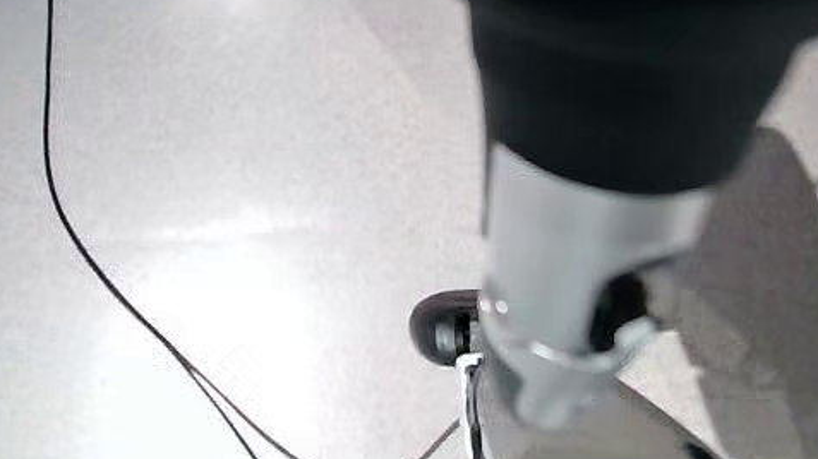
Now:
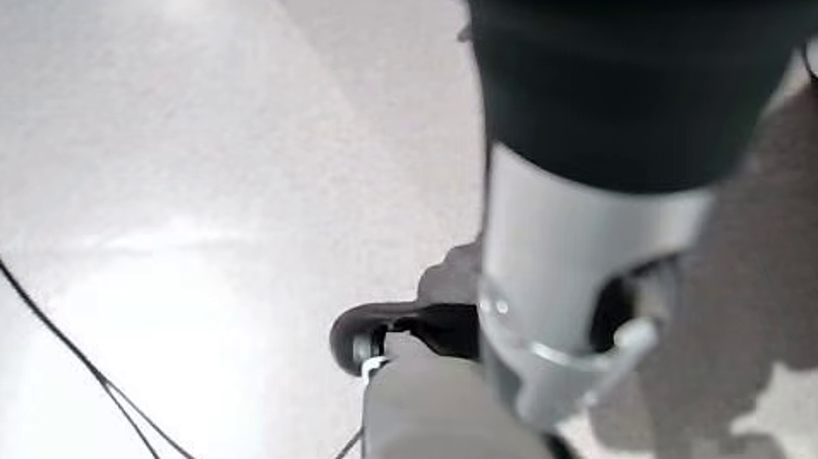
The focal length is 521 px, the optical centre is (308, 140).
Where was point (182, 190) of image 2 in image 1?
[253, 181]
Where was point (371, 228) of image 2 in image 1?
[446, 213]
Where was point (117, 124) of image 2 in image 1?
[187, 118]
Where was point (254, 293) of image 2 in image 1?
[330, 281]
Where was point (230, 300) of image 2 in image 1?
[306, 288]
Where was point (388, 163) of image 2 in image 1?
[460, 146]
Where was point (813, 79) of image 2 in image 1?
out of view
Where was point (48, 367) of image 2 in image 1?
[136, 354]
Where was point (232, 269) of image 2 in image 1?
[306, 257]
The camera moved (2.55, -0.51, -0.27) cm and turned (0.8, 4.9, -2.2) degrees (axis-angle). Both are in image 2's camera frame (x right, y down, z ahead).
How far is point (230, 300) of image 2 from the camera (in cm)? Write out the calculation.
Match in image 1: (306, 288)
Lens distortion: small
Without the rotation = (306, 288) rotated by (-0.8, -4.9, 2.2) degrees = (255, 296)
Shift in x = 255 − 230 = 25 px
Pixels from centre = 255 − 308 = -53 px
Depth = (focal length × move right − pixels from centre × move ahead) ÷ shift = (521 × 2.55 − (-53) × (-0.27)) ÷ 25 = (1328.55 − 14.31) ÷ 25 = 1314.24 ÷ 25 = 52.6 cm
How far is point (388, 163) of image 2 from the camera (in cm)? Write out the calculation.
Match in image 1: (460, 146)
Lens distortion: small
Without the rotation = (460, 146) rotated by (-0.8, -4.9, 2.2) degrees = (412, 158)
Shift in x = 412 − 388 = 24 px
Pixels from centre = 412 − 308 = 104 px
Depth = (focal length × move right − pixels from centre × move ahead) ÷ shift = (521 × 2.55 − 104 × (-0.27)) ÷ 24 = (1328.55 − (-28.08)) ÷ 24 = 1356.63 ÷ 24 = 56.5 cm
